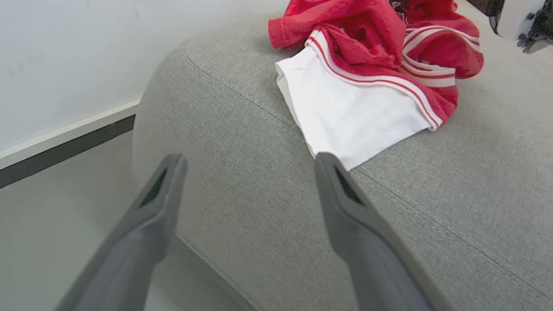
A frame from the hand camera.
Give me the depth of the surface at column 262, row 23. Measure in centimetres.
39.9 cm

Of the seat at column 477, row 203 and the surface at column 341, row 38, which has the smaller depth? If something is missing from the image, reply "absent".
the seat at column 477, row 203

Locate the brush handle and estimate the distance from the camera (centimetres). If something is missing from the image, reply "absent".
absent

